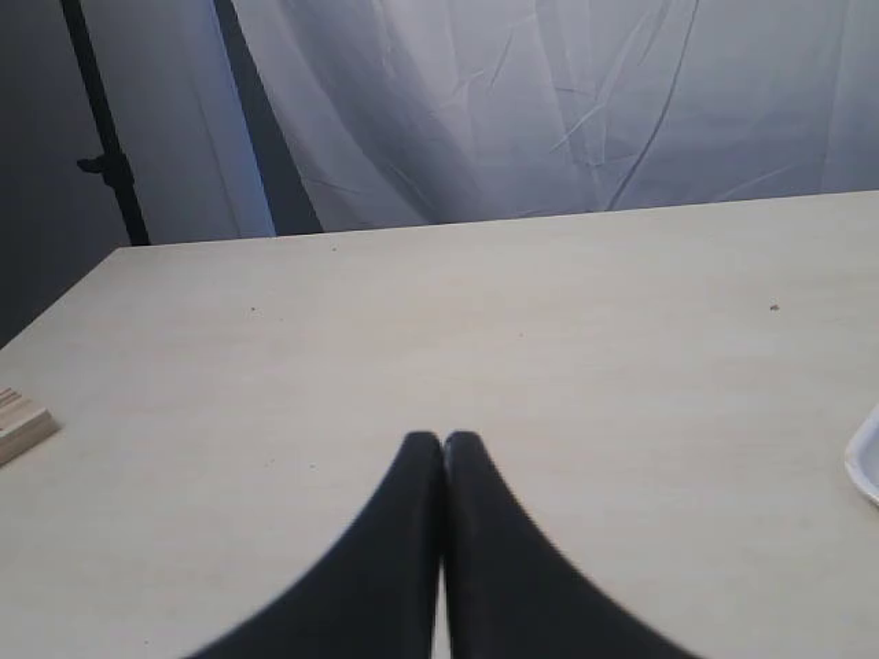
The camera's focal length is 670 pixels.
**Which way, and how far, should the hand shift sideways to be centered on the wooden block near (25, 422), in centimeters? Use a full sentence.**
The side-to-side move that centers the gripper on the wooden block near (25, 422) is 25.5 cm left.

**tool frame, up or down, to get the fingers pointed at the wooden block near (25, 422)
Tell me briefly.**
It's down.

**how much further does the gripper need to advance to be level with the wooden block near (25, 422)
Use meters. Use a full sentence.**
Along the gripper's pointing direction, the wooden block near (25, 422) lies ahead of the fingertips by 0.266 m.

